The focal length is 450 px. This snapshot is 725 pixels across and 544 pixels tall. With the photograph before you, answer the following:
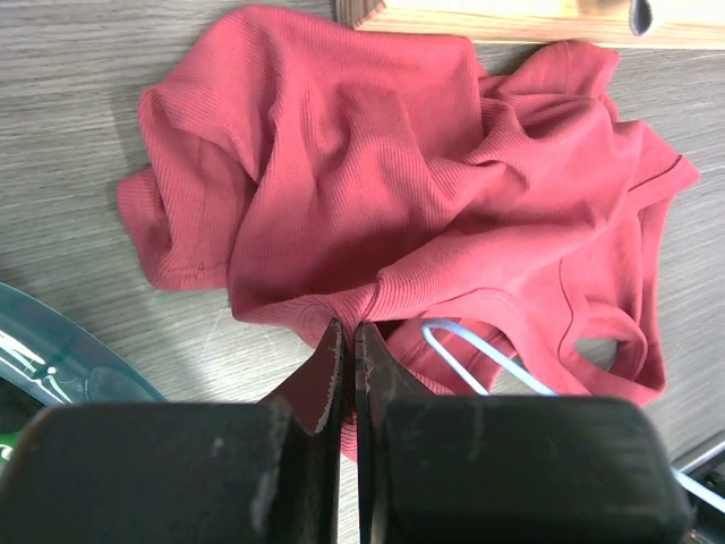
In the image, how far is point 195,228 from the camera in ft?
0.648

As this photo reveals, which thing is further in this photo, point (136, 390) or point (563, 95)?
point (563, 95)

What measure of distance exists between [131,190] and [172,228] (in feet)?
0.082

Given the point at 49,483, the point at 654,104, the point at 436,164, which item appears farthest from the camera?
the point at 654,104

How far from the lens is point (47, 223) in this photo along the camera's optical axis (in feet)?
0.626

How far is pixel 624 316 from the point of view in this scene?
1.085 feet

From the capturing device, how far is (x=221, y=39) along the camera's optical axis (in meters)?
0.193

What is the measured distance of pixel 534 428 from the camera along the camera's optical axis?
0.033 meters

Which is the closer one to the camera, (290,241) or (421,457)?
(421,457)

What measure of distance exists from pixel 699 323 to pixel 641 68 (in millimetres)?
248

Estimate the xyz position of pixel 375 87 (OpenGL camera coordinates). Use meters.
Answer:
(0.006, 0.094, -0.223)

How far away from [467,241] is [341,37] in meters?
0.114

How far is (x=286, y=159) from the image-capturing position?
20.0cm

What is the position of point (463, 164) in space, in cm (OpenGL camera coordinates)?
(4.9, 5.3, -21.6)

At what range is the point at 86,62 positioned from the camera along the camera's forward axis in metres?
0.185

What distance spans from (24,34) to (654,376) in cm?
45.1

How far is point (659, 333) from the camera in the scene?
393 millimetres

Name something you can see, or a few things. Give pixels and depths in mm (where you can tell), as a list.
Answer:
- table (68,92): 185 mm
- hanger (491,350)
